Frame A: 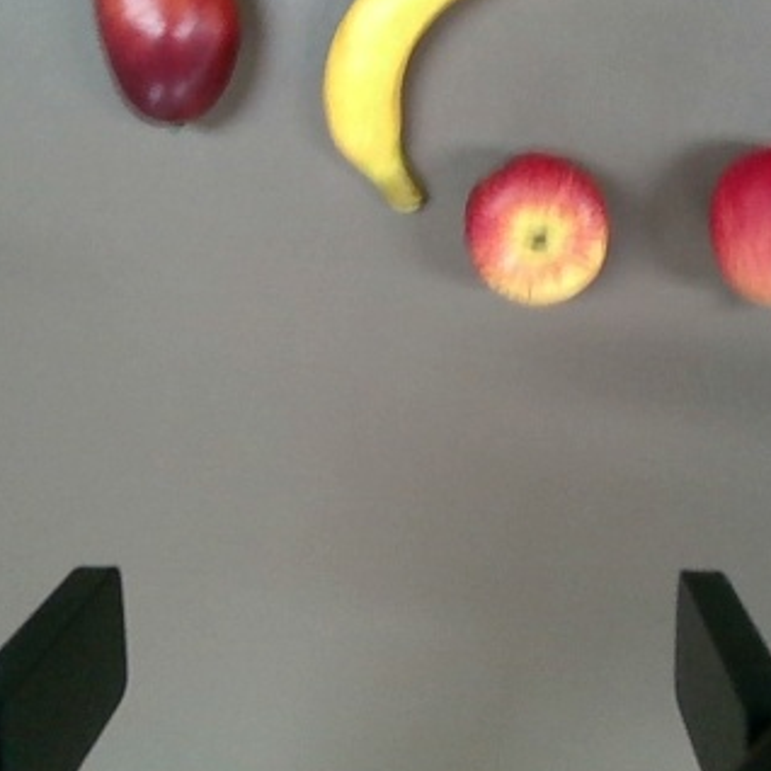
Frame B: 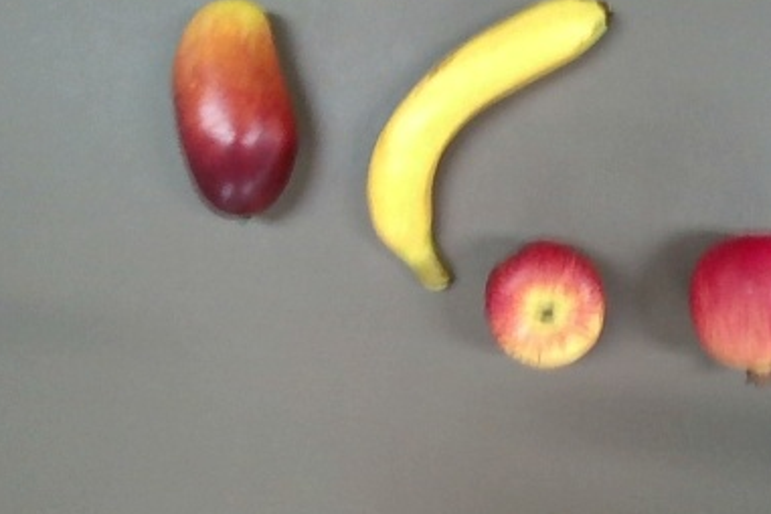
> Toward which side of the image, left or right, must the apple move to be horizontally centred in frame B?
Left.
